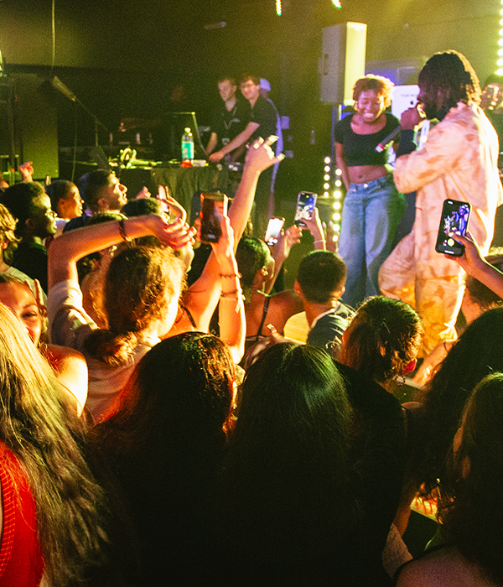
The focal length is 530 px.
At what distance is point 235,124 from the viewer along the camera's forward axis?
243 inches

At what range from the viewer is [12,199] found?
8.96ft

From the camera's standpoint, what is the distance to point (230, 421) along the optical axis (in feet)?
3.44

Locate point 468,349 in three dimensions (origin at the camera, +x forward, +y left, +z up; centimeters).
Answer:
(143, -59, -15)

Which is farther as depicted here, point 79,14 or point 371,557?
point 79,14

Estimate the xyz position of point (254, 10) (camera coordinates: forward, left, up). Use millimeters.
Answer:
(7965, -44, 4258)

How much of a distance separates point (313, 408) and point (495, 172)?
2348 mm

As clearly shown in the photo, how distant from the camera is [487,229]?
9.18 ft

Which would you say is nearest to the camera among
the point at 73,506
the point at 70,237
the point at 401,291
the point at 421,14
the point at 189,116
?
the point at 73,506

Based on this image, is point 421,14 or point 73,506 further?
point 421,14

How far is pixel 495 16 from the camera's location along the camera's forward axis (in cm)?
714

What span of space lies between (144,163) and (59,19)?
9.54 feet

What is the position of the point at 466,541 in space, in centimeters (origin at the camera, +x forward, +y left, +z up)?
(84, -34, -39)

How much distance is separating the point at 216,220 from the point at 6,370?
3.52 ft

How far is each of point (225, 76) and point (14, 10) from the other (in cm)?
317

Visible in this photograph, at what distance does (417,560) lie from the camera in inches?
34.1

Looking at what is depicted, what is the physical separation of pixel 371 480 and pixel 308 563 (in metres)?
0.19

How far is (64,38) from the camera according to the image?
7.37m

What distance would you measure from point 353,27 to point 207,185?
2.21 meters

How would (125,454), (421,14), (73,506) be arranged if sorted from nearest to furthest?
(73,506) < (125,454) < (421,14)

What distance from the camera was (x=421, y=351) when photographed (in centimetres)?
293

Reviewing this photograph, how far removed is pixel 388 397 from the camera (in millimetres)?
1135

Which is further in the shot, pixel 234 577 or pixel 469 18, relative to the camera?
pixel 469 18
